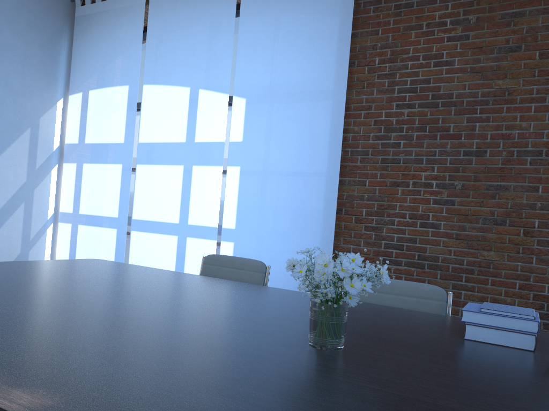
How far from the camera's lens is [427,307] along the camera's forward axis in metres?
2.39

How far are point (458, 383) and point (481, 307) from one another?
64 cm

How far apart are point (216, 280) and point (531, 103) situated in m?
2.68

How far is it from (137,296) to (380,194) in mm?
2599

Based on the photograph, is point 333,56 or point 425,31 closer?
point 425,31

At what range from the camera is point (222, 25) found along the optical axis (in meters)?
4.87

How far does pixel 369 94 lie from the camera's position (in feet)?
13.6

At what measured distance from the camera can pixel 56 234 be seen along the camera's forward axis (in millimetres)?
6131

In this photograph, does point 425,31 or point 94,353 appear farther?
point 425,31

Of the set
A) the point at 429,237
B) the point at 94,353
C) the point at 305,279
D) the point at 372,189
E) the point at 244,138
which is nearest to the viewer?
the point at 94,353

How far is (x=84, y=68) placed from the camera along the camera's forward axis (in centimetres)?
589

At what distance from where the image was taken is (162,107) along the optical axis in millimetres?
5239

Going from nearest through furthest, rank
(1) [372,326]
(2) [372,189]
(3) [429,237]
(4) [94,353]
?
(4) [94,353] → (1) [372,326] → (3) [429,237] → (2) [372,189]

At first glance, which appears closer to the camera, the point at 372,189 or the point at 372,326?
the point at 372,326

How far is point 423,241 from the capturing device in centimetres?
388

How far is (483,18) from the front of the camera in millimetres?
3718

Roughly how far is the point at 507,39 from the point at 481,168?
1.00 m

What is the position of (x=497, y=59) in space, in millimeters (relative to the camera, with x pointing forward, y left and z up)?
(3657, -1715, 1271)

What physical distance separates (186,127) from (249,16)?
128 centimetres

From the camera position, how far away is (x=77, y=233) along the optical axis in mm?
5852

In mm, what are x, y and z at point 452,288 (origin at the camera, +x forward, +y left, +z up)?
(3760, -1407, -510)

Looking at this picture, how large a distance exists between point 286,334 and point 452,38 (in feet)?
10.6

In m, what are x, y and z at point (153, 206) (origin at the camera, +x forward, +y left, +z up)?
(5.25, 1.34, 0.20)
